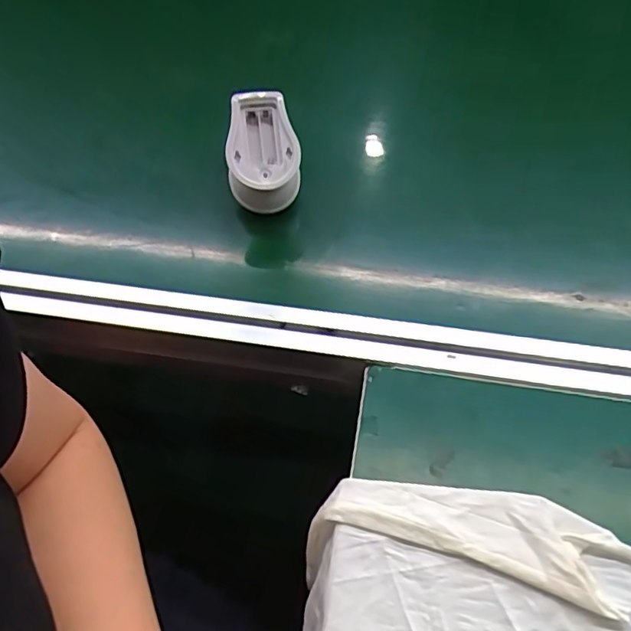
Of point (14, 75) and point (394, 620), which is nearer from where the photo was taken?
point (394, 620)

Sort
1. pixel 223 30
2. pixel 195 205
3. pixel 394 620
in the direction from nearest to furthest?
pixel 394 620
pixel 195 205
pixel 223 30

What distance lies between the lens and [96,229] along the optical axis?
0.594m

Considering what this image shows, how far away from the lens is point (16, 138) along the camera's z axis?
0.577 meters

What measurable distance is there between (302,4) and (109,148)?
0.376 metres

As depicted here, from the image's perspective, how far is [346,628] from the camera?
0.292 m

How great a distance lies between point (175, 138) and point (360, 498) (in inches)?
15.19

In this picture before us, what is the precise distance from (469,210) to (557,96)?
313mm

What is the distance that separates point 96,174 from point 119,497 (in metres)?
0.362

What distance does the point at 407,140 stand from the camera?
0.646 meters

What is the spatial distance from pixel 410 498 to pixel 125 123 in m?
0.452

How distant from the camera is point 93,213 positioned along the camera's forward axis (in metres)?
0.589

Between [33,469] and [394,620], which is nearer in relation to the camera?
[394,620]

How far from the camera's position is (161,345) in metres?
0.426

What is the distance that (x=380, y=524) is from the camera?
0.321m

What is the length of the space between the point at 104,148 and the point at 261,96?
0.205m

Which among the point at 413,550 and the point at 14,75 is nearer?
the point at 413,550

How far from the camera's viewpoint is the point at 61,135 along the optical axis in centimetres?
57.2

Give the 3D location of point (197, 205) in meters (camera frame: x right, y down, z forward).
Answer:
(-0.119, -0.111, 0.544)

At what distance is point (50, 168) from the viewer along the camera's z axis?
0.582 m

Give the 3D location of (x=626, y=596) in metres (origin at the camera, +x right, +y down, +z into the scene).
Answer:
(0.172, 0.156, 0.298)

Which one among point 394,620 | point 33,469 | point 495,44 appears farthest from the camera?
point 495,44

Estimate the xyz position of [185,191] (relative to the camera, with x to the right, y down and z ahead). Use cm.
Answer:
(-13.2, -12.6, 54.6)
